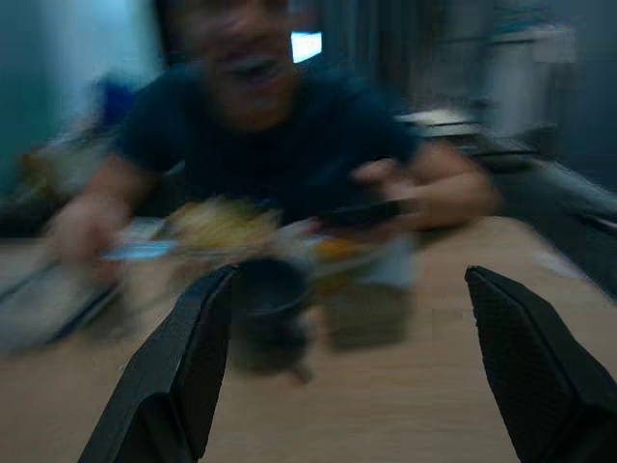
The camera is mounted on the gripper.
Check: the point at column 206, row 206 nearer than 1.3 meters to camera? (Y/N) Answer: Y
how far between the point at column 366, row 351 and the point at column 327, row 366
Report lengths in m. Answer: 0.040
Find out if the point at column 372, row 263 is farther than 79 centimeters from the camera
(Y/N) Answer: N
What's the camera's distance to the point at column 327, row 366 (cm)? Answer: 34.5
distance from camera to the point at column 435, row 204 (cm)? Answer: 52.8
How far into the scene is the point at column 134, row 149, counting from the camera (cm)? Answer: 63.1
